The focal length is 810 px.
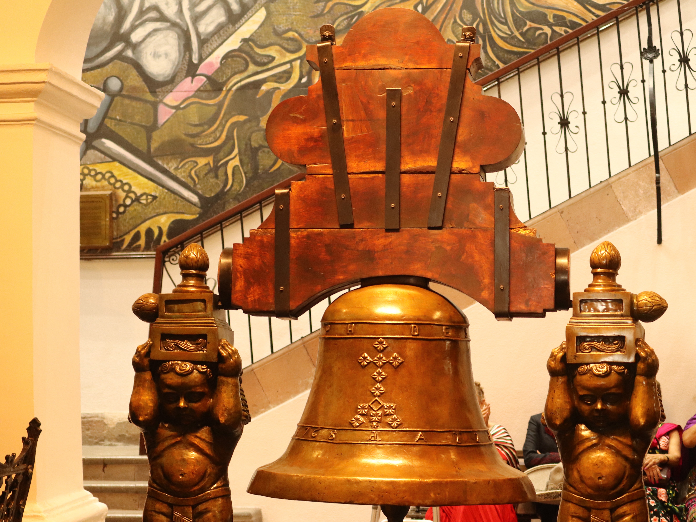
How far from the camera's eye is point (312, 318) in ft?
23.1

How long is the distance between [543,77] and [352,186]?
5815 millimetres

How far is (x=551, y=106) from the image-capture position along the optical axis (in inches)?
286

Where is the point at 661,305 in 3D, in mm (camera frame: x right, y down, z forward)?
(715, 102, 1850)

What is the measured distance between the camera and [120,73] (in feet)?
25.7

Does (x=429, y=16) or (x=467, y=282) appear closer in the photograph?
(x=467, y=282)

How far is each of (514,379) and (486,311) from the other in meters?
0.51

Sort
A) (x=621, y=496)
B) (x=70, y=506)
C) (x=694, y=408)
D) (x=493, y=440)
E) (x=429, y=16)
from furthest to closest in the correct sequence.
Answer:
(x=429, y=16)
(x=694, y=408)
(x=493, y=440)
(x=70, y=506)
(x=621, y=496)

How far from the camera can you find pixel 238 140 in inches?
303

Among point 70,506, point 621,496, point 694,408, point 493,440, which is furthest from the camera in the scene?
point 694,408

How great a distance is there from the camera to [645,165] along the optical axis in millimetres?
5777

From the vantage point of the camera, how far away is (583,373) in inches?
73.1

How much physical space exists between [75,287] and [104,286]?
14.8 ft

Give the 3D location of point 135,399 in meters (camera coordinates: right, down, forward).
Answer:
(-0.51, 0.33, 1.94)

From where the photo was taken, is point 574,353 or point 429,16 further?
point 429,16

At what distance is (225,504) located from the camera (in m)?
1.95

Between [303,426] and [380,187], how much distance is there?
0.60 metres

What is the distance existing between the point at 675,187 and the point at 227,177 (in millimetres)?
3978

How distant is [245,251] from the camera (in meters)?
1.99

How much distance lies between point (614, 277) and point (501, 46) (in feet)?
19.6

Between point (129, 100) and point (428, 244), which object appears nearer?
point (428, 244)

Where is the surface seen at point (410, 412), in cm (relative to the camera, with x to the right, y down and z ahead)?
(14, 35, 185)

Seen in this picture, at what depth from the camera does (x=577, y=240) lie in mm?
5730
